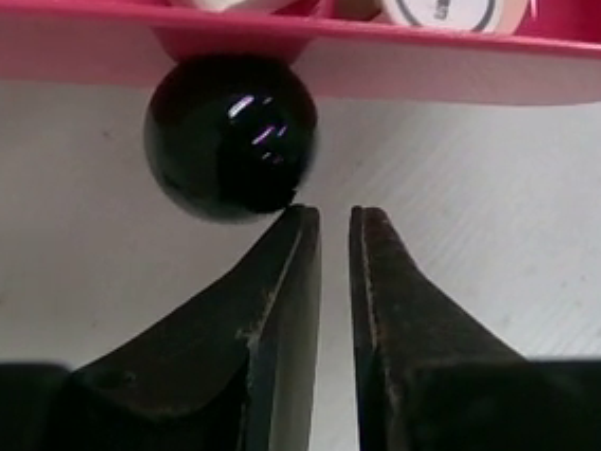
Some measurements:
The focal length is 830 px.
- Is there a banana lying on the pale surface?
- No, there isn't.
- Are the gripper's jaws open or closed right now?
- Open, with a narrow gap.
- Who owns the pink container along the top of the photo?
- The photo can't tell.
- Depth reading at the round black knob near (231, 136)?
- approx. 133 mm
